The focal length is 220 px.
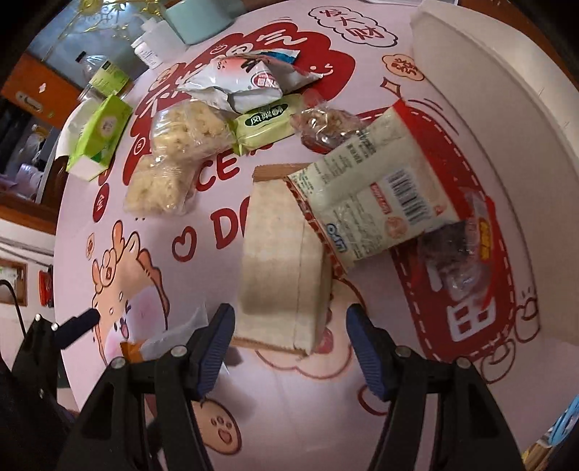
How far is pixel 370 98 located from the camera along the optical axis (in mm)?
154

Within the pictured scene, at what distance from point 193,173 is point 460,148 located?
0.226 meters

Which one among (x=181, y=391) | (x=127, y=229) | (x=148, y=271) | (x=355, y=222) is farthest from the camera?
(x=127, y=229)

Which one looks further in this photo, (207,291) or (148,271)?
(148,271)

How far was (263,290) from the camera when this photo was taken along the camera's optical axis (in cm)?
13.4

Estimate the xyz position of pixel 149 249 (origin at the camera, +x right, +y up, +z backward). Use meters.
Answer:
(-0.137, 0.000, -0.185)

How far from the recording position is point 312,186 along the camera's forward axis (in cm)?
11.7

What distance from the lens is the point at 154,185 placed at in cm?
16.3

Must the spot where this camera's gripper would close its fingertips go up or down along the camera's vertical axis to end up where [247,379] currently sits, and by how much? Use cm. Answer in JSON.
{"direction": "down", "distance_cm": 5.8}

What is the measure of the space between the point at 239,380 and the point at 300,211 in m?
0.129

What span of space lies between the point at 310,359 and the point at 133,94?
0.579 m

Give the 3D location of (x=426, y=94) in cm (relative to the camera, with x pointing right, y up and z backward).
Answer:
(12.9, 14.7, -14.0)

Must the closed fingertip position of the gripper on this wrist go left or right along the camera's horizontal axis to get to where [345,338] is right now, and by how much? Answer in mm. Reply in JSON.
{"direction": "right", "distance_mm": 34}

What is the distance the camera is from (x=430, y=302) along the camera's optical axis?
0.387 ft

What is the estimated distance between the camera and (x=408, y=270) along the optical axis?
4.95 inches

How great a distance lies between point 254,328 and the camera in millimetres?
132

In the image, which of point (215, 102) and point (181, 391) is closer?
point (181, 391)

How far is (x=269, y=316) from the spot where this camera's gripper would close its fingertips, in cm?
1.4

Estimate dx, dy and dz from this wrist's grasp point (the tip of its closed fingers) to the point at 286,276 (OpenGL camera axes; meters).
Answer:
(-0.003, 0.020, -0.002)

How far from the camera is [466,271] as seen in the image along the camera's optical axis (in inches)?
4.29

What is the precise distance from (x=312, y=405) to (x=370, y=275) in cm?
9.8

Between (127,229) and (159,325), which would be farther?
(127,229)

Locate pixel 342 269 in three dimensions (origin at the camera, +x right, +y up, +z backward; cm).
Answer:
(3.0, -1.1, -12.5)

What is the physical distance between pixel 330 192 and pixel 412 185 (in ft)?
0.140

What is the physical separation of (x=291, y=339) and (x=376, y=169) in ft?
0.341

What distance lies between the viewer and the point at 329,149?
0.128 metres

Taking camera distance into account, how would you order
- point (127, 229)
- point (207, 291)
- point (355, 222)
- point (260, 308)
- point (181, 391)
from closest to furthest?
point (181, 391) → point (355, 222) → point (260, 308) → point (207, 291) → point (127, 229)
